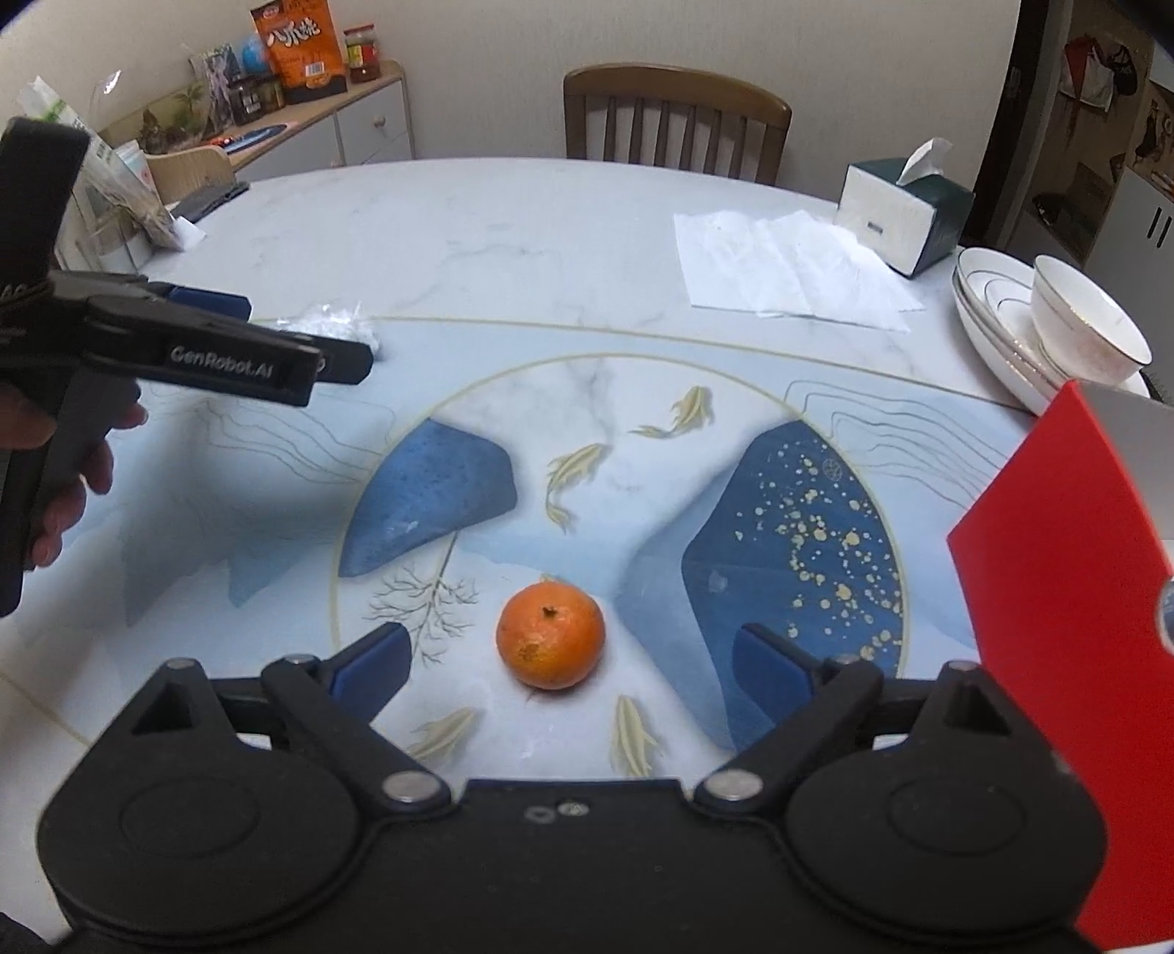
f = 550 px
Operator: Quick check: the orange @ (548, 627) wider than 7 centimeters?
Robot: No.
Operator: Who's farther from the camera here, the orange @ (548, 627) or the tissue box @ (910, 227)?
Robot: tissue box
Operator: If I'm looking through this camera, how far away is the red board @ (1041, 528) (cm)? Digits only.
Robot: 15.7
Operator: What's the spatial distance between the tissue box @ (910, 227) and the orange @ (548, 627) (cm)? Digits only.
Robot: 42.7
